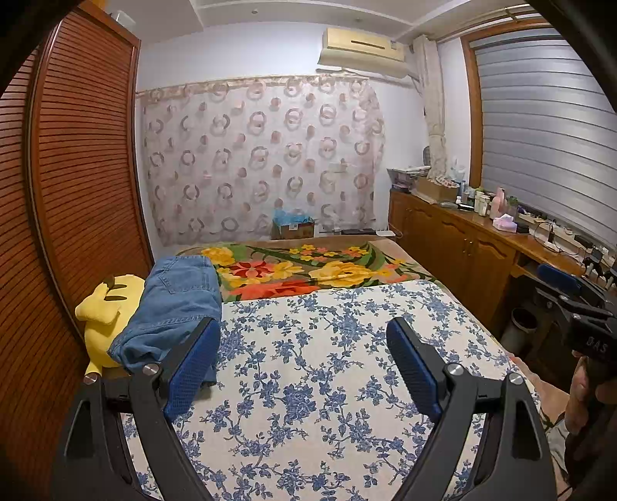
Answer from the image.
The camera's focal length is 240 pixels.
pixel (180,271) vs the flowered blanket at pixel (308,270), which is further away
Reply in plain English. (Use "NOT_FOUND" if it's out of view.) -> Of pixel (180,271) and the flowered blanket at pixel (308,270), the one farther from the camera is the flowered blanket at pixel (308,270).
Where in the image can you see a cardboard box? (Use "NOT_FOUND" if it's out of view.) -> (293,227)
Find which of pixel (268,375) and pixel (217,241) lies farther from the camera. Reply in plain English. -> Of pixel (268,375) and pixel (217,241), the more remote from the camera is pixel (217,241).
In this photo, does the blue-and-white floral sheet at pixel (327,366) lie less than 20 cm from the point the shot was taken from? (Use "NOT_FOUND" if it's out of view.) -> No.
